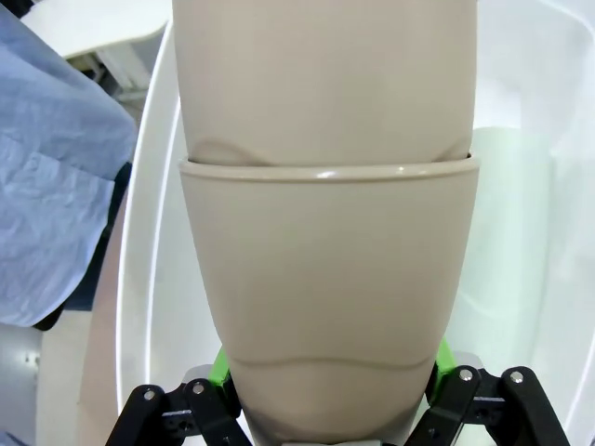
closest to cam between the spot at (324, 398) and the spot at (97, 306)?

The spot at (324, 398), by the look of it.

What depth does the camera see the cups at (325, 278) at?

Its depth is about 2.6 inches.

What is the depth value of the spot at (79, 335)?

53.6 inches.

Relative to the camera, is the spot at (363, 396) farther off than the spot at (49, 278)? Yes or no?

No

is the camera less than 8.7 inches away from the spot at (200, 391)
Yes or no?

Yes

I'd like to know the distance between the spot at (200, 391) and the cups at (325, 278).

Around 2.4 inches, point to point.

